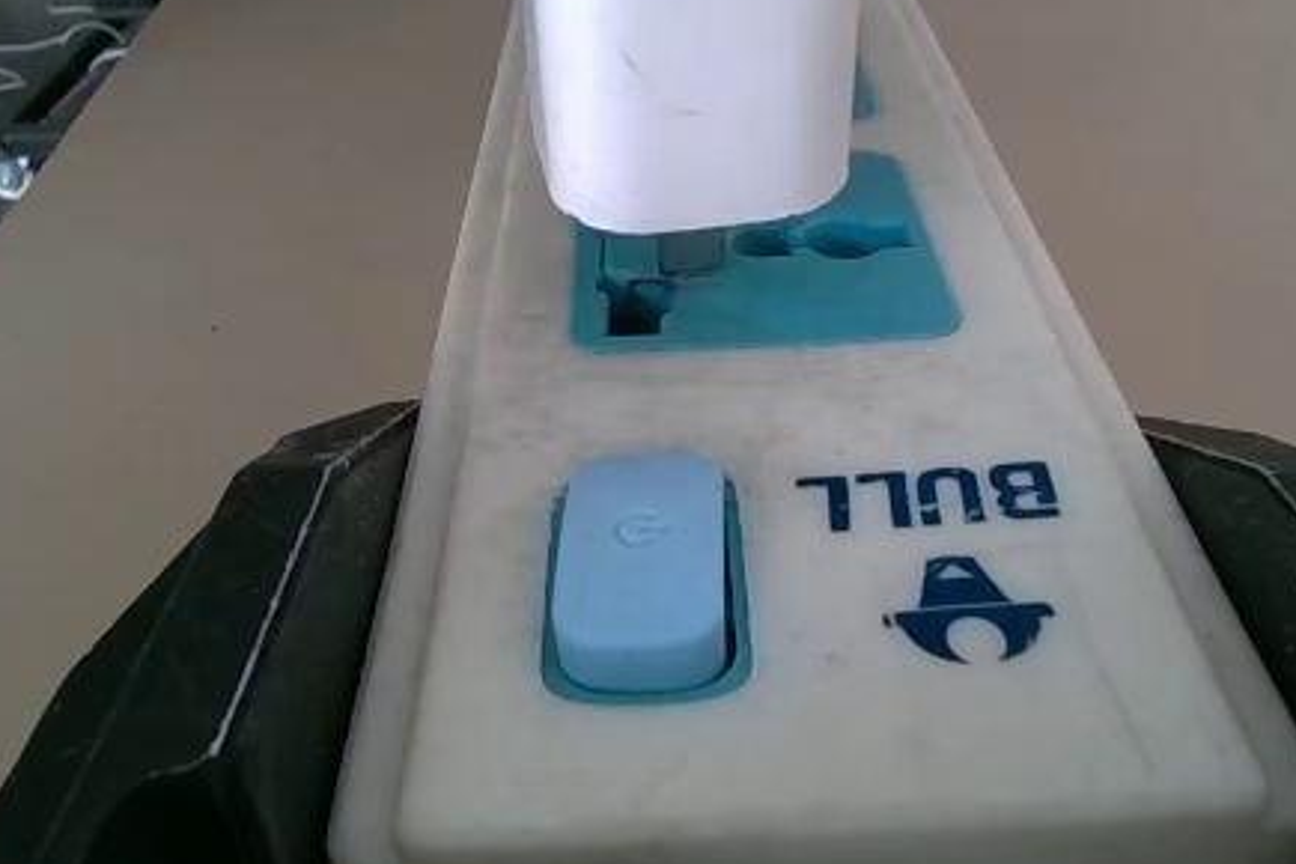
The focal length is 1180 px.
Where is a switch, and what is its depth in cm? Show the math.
Location: (639, 600)
Opposite edges: (555, 573), (725, 573)
Apparent size = 725 − 555 = 170 px
Physical size ≈ 1.0 cm
Distance = focal length × physical size / apparent size = 1180 × 1.0 / 170 = 6.9 cm
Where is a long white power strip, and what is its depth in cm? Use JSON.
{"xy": [931, 764], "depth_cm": 6.5}
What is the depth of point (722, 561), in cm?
7.4
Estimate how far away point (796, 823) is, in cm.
6.3
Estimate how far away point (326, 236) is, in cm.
18.3
